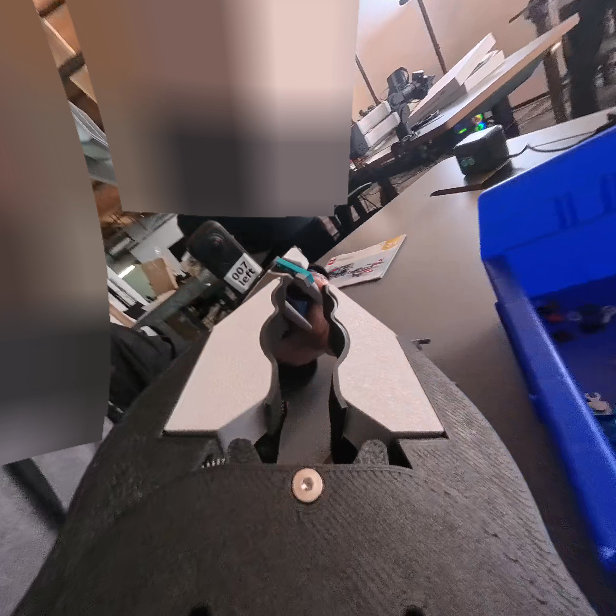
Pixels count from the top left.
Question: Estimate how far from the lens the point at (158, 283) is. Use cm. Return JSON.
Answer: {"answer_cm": 251.2}

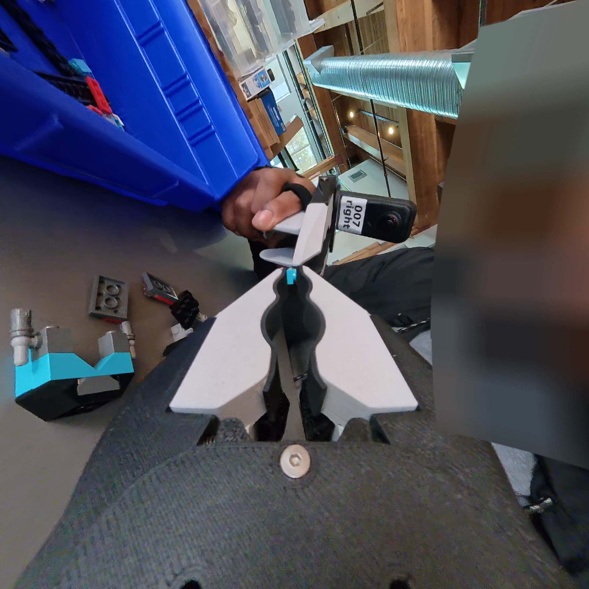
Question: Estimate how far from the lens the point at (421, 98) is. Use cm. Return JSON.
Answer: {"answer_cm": 247.3}

